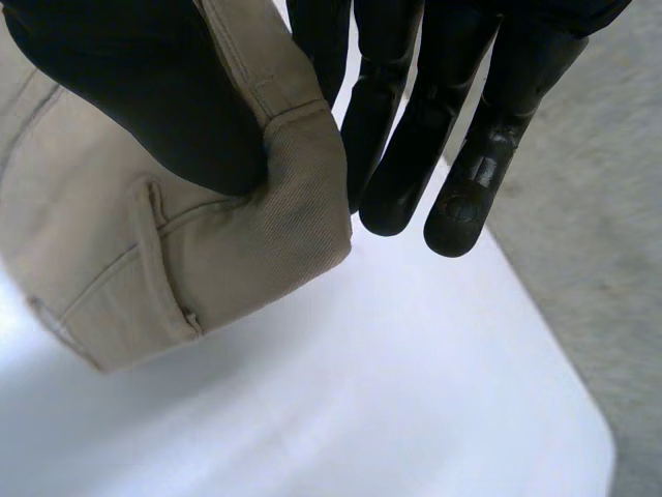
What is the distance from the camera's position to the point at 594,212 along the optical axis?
608 millimetres

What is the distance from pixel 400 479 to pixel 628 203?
1.657 ft

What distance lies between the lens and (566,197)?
2.057ft

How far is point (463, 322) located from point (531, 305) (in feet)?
0.74

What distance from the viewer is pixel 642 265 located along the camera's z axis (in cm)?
58.5

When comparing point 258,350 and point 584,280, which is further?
point 584,280

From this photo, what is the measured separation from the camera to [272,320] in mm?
351

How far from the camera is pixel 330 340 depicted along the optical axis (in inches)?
14.86

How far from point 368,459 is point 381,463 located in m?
0.01

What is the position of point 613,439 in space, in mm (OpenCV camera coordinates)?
(469, 318, 661)

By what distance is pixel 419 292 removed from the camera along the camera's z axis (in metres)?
0.50

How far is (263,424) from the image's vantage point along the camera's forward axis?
30.3 centimetres

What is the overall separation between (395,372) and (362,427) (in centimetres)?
7.3

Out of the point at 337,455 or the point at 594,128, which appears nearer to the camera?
the point at 337,455

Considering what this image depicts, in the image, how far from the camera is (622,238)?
59.3 centimetres

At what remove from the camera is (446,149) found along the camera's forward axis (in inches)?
28.82

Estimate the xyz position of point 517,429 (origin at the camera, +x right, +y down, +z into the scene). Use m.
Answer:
(0.235, 0.227, 0.498)

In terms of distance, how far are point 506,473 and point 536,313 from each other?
31.6cm

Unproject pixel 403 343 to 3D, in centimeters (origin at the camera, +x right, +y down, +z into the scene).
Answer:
(8.2, 10.5, 43.7)

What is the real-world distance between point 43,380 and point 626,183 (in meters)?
0.70

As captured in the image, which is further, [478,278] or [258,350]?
[478,278]
